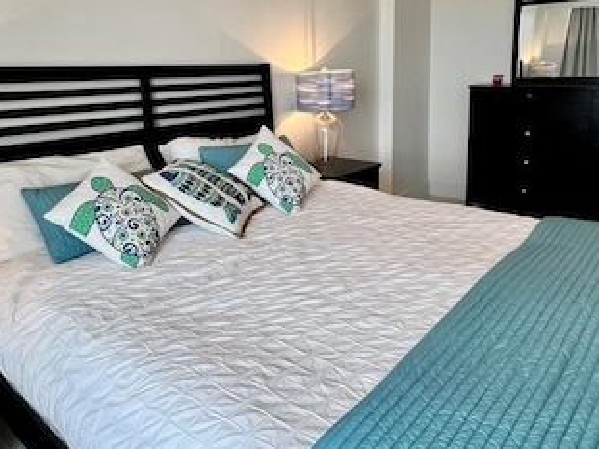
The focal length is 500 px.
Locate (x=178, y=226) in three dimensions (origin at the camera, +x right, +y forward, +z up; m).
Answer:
(-0.55, 2.19, 0.00)

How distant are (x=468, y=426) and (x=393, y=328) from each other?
1.32 ft

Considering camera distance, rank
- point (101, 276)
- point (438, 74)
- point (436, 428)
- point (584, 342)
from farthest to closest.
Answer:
point (438, 74), point (101, 276), point (584, 342), point (436, 428)

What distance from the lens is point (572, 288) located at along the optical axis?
1701 mm

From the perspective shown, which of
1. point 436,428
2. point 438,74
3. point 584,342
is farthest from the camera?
point 438,74

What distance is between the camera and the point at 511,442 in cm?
105

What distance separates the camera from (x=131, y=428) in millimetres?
1198

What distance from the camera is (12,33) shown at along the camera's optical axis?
6.39 feet

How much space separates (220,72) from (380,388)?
2.26 metres

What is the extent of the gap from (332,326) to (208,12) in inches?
84.5

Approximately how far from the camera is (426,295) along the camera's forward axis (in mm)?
1660

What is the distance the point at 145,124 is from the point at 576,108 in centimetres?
348

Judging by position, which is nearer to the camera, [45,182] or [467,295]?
[467,295]

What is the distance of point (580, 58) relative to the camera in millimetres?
4376

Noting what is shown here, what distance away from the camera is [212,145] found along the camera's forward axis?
2630 millimetres

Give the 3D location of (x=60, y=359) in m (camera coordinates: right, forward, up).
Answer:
(-0.67, 1.39, -0.36)

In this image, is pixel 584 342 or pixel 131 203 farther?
pixel 131 203

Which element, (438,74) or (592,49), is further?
(438,74)

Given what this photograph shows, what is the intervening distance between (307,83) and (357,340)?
233 cm

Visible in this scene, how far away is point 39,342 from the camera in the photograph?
4.77 ft

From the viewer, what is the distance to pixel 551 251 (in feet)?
6.53

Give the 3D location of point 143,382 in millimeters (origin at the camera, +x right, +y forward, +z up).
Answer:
(-381, 1235, -363)

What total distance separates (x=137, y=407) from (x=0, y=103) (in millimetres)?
1527
